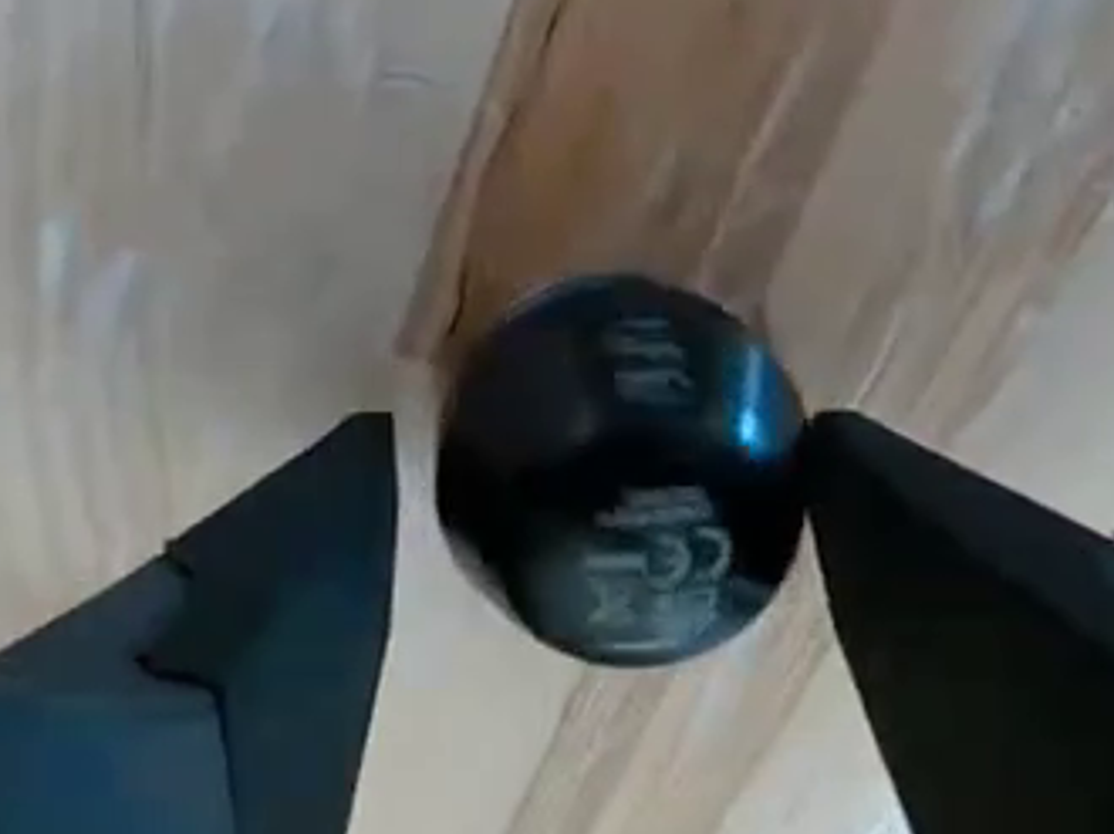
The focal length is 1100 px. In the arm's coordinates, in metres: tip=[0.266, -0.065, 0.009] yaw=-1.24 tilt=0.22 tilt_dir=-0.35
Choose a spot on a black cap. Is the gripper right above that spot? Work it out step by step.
Black cap: pixel (622, 474)
Going straight down, the gripper lands at: (615, 469)
Offset right in the picture ≈ -0.003 m
Offset up in the picture ≈ 0.005 m
Picture right, in the arm's axes = (cos(yaw), sin(yaw)) = (cos(-1.24), sin(-1.24)) = (0.325, -0.946)
Picture up, in the arm's axes = (-sin(yaw), cos(yaw)) = (0.946, 0.325)
Move = offset right · picture right + offset up · picture up = -0.003 · (0.325, -0.946) + 0.005 · (0.946, 0.325) = (0.004, 0.004) m
New position = tip + move = (0.266, -0.065) + (0.004, 0.004) = (0.270, -0.061) m
Length of the move = √(0.004² + 0.004²) = 0.006 m
Lined up (within 0.02 m)? 0.006 < 0.02, so yes
